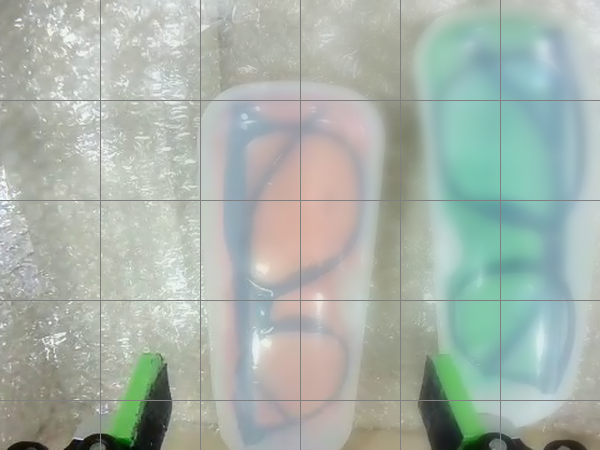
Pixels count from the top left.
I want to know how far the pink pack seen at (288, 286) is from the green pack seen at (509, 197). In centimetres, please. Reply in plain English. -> It's about 8.8 cm.
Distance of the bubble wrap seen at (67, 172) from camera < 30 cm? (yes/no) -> Yes
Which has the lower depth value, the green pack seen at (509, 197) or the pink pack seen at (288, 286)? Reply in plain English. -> Looks like the green pack.
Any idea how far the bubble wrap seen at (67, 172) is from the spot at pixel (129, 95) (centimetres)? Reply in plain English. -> Somewhere around 4.4 cm.
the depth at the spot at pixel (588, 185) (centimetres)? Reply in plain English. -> It's 15.0 cm away.
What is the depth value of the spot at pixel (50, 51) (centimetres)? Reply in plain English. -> 15.5 cm from the camera.
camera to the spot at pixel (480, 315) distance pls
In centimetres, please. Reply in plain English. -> Estimated at 16.2 cm.
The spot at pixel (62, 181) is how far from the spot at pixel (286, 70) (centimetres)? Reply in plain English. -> approx 10.5 cm
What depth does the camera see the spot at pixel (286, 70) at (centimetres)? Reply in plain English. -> Around 15.4 cm.
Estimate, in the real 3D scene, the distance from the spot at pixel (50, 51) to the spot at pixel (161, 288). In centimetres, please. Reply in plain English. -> Looks like 11.2 cm.
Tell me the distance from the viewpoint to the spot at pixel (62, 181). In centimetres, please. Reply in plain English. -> The depth is 17.5 cm.
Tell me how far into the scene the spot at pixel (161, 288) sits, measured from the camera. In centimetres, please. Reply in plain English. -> Its depth is about 18.9 cm.
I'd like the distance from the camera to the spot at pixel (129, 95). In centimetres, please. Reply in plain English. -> 16.1 cm, roughly.
